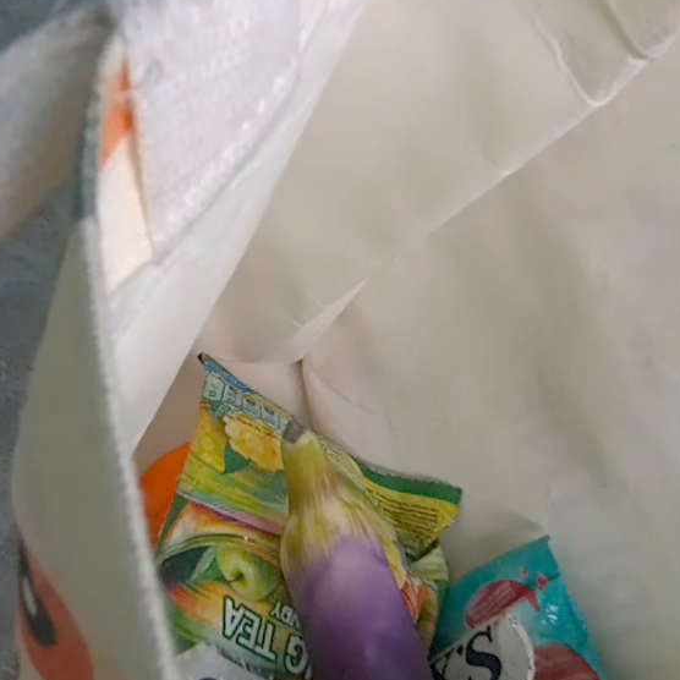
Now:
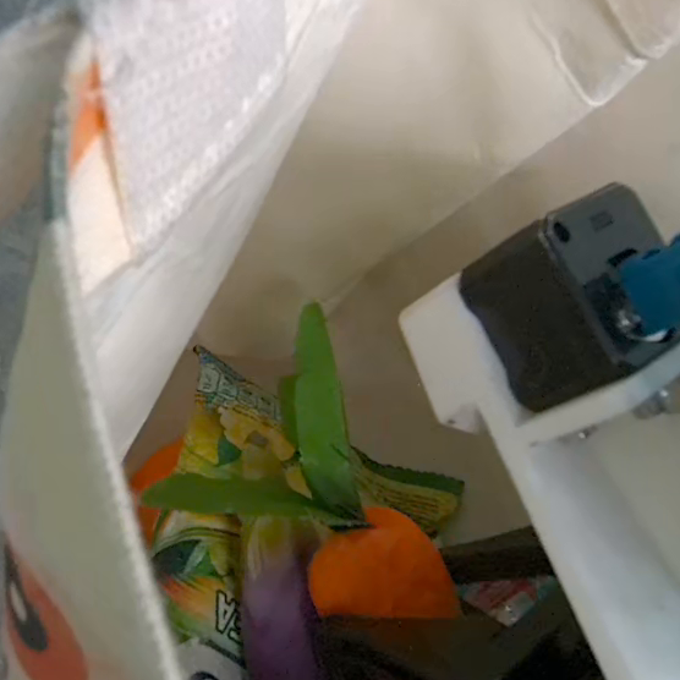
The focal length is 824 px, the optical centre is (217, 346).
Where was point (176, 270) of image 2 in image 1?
[180, 282]
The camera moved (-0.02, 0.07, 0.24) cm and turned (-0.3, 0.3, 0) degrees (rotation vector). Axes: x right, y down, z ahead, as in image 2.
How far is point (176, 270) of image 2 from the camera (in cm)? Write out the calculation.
In image 1: (180, 282)
Lens distortion: small
Without the rotation = (180, 282) rotated by (0.3, -0.3, 0) degrees = (176, 278)
Disparity in y = 278 - 270 = 8 px, too small to triangulate
Depth ≈ 12.4 cm
